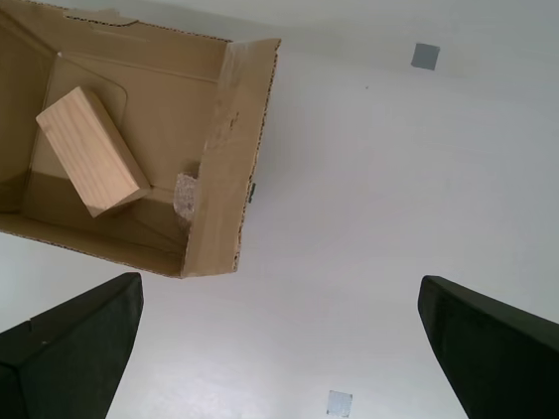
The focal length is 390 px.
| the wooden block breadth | 67 mm |
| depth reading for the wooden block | 398 mm |
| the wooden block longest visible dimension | 129 mm |
